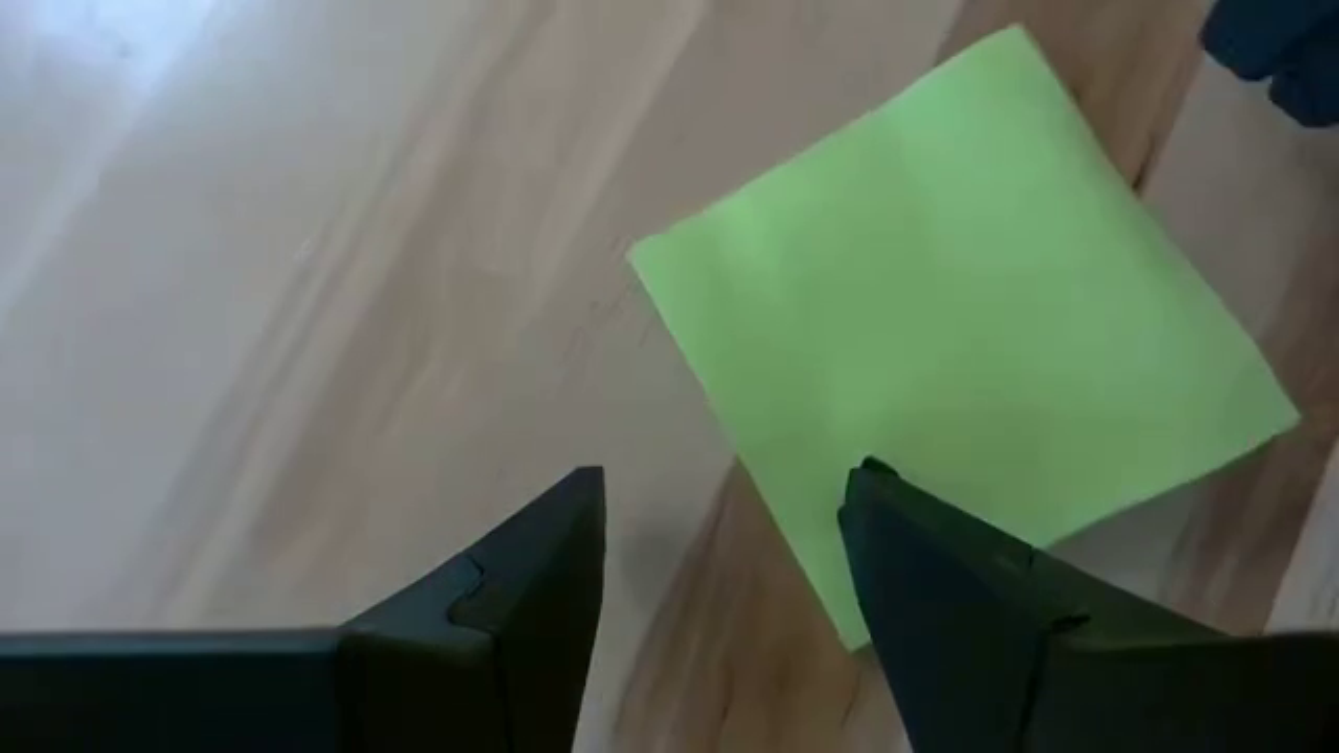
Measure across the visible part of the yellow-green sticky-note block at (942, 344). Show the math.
Real size ≈ 7.7 cm
Opposite edges: (742, 461), (1155, 222)
Size in the image = √((1155 - 742)² + (461 - 222)²) = 477 px
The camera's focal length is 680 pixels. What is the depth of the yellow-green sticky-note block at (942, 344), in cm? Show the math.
Distance from the camera = focal length · real size / size in the image = 680 · 7.7 / 477 = 11.0 cm
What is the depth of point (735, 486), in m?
0.11
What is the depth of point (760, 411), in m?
0.11
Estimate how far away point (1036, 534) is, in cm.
10.3
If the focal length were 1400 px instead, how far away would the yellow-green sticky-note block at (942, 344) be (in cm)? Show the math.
Distance from the camera = focal length · real size / size in the image = 1400 · 7.7 / 477 = 22.6 cm
